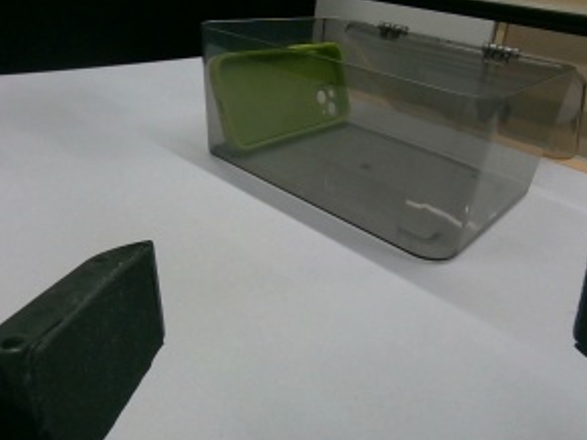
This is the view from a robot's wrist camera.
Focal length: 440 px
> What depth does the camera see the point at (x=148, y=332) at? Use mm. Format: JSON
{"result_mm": 86}
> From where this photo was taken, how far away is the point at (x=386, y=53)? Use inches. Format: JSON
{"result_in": 15.9}
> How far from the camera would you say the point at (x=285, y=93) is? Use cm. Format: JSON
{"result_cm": 28.0}
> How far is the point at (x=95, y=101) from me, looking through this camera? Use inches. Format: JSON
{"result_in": 18.4}
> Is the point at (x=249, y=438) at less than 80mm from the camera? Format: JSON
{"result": false}
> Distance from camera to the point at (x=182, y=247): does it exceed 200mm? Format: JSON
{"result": true}
